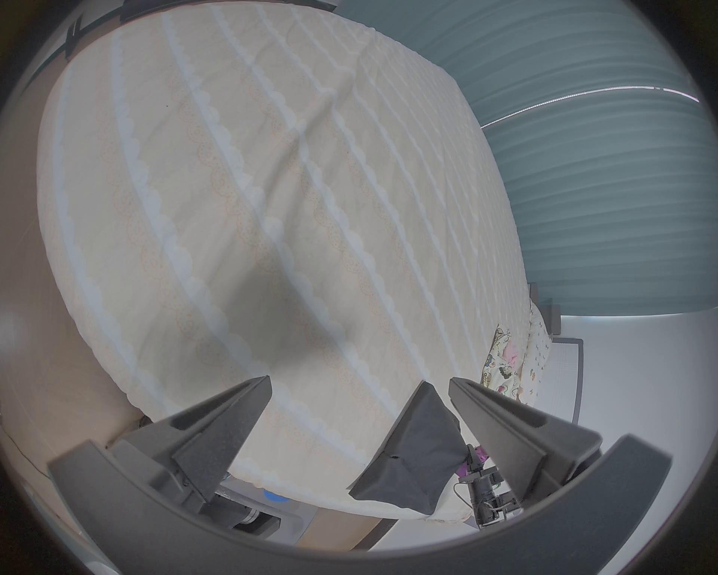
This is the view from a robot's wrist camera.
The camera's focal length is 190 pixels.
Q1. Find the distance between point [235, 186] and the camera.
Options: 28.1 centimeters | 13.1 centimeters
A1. 13.1 centimeters

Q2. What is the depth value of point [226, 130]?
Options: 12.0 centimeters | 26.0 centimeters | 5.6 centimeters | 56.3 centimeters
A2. 12.0 centimeters

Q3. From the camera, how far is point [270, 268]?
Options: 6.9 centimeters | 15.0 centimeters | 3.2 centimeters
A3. 15.0 centimeters

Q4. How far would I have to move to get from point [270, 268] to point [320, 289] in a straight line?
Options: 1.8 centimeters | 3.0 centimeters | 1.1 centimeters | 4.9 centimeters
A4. 4.9 centimeters

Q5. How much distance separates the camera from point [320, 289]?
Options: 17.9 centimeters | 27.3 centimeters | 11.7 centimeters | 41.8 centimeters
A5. 17.9 centimeters

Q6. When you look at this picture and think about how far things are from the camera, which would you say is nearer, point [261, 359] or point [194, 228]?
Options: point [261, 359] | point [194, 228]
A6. point [194, 228]

